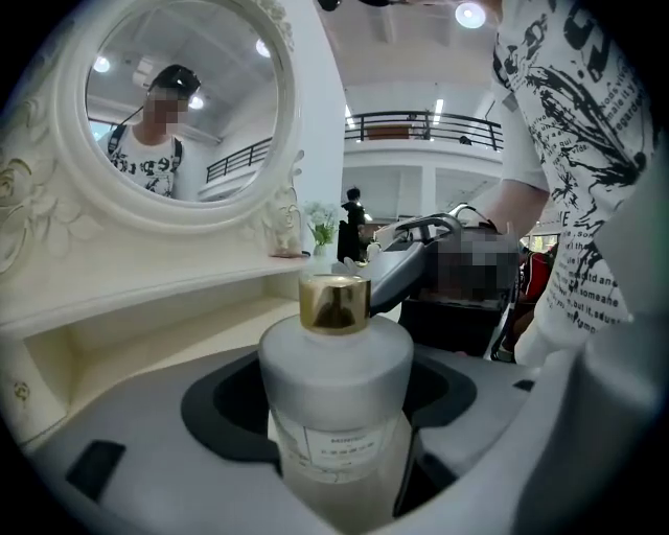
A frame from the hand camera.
measured depth of point column 278, row 126 (inches) = 13.4
measured depth of the gold cap at column 336, row 304 (inches) = 3.1
measured depth of the bottle at column 336, row 397 (inches) = 2.4
measured depth of point column 468, row 176 (inches) = 82.5
measured depth of point column 395, row 396 (inches) = 2.8
